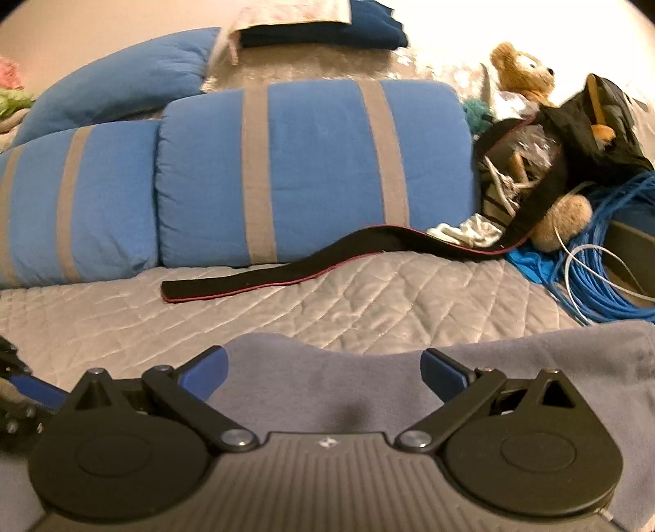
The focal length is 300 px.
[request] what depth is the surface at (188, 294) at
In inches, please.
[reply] 15.6
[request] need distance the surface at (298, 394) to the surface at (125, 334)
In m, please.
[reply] 0.256
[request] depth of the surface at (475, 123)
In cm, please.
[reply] 50.8
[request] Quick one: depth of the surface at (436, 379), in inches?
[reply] 4.4
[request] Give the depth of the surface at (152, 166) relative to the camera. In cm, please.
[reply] 47.7
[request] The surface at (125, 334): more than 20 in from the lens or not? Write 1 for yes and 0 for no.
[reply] 0
